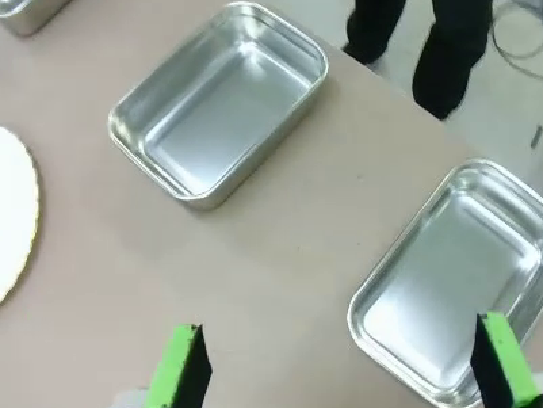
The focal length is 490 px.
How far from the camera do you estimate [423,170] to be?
17.12 inches

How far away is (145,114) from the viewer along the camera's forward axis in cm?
45.4

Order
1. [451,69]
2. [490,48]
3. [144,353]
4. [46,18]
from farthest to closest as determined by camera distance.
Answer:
1. [490,48]
2. [451,69]
3. [46,18]
4. [144,353]

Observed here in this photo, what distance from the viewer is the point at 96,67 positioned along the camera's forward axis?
1.651 feet

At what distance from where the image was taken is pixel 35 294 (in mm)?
431

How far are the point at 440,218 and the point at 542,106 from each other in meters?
1.281

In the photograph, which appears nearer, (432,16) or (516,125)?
(516,125)

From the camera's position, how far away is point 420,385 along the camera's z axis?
0.362 meters

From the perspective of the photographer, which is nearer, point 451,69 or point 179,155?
point 179,155

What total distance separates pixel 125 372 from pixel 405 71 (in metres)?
1.355

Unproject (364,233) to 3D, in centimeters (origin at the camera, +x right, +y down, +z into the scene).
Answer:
(8.1, 2.6, 42.2)

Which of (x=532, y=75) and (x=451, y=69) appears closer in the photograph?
(x=451, y=69)

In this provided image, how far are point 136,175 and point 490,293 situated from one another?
13.61 inches

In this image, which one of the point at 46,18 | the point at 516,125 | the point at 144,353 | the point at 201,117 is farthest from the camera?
the point at 516,125

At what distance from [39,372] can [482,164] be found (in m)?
0.439

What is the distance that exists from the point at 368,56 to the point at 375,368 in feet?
3.926

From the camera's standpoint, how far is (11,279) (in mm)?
422

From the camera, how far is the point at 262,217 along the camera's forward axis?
435 mm

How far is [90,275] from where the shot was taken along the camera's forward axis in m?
0.432

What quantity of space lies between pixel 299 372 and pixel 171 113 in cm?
27.3

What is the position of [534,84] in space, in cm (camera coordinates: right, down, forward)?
(87.4, -40.2, 143.7)

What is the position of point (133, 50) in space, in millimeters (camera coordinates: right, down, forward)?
(-154, -166, 505)

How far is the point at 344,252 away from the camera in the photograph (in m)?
0.418
